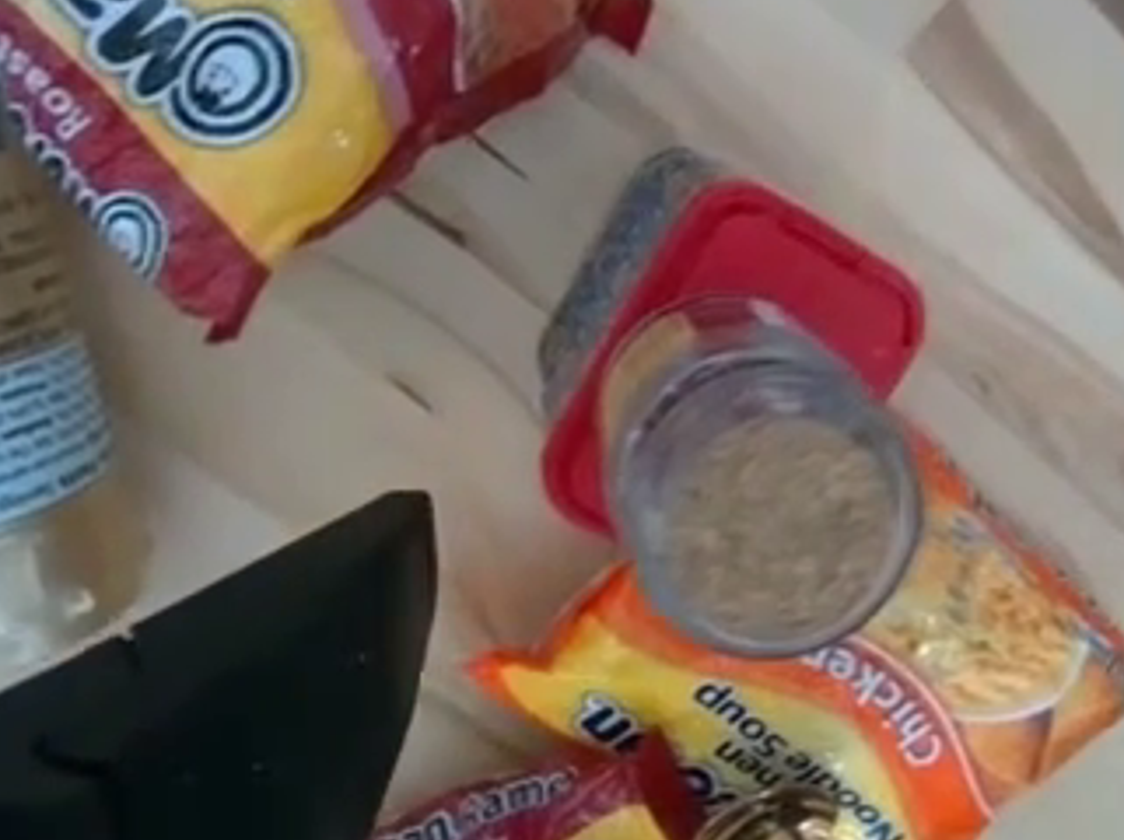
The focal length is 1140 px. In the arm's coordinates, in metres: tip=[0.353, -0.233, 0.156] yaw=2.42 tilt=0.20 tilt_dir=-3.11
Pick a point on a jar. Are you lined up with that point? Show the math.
Jar: pixel (754, 463)
Spot straight below the gripper: (749, 449)
Offset right in the image ≈ 0.001 m
Offset up in the image ≈ -0.002 m
Image right, in the arm's axes = (cos(yaw), sin(yaw)) = (cos(2.42), sin(2.42)) = (-0.751, 0.661)
Image up, in the arm's axes = (-sin(yaw), cos(yaw)) = (-0.661, -0.751)
Move = offset right × image right + offset up × image up = 0.001 × (-0.751, 0.661) + (-0.002) × (-0.661, -0.751) = (0.001, 0.002) m
Target = tip + move = (0.353, -0.233) + (0.001, 0.002) = (0.354, -0.231) m
Distance to move = √(0.001² + 0.002²) = 0.002 m
Lined up (within 0.02 m)? 0.002 < 0.02, so yes
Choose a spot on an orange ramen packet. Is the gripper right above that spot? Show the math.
Orange ramen packet: pixel (964, 645)
Spot straight below the gripper: (749, 449)
Offset right in the image ≈ 0.074 m
Offset up in the image ≈ -0.088 m
Image right, in the arm's axes = (cos(yaw), sin(yaw)) = (cos(2.42), sin(2.42)) = (-0.751, 0.661)
Image up, in the arm's axes = (-sin(yaw), cos(yaw)) = (-0.661, -0.751)
Move = offset right × image right + offset up × image up = 0.074 × (-0.751, 0.661) + (-0.088) × (-0.661, -0.751) = (0.003, 0.115) m
Target = tip + move = (0.353, -0.233) + (0.003, 0.115) = (0.356, -0.118) m
Distance to move = √(0.003² + 0.115²) = 0.115 m
Lined up (within 0.02 m)? 0.115 ≥ 0.02, so no
